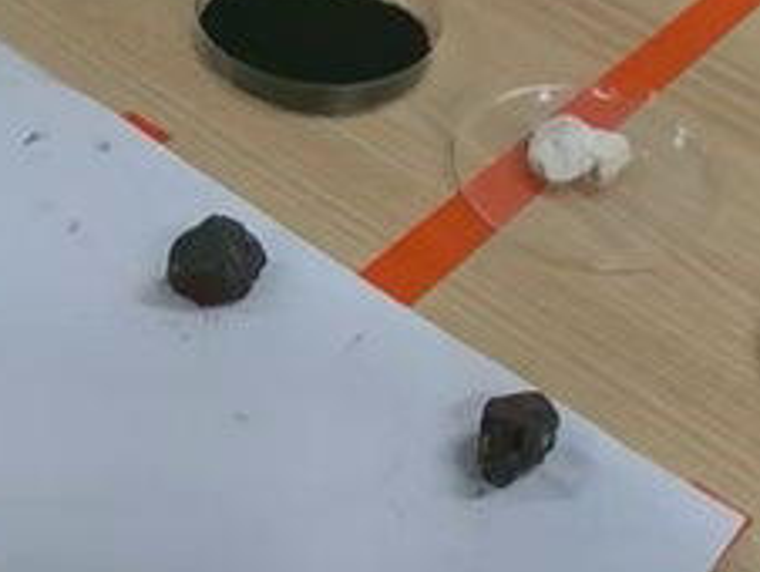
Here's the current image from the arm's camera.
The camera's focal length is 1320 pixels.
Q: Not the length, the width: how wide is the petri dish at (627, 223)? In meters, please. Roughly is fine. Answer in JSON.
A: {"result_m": 0.09}
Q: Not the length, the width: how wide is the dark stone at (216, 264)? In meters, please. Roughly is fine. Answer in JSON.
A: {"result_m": 0.03}
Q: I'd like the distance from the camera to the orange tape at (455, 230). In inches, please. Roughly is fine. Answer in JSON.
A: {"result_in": 17}
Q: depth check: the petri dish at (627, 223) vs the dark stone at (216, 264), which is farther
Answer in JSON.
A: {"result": "petri dish"}
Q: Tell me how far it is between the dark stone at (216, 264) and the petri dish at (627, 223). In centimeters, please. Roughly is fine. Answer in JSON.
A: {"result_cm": 14}
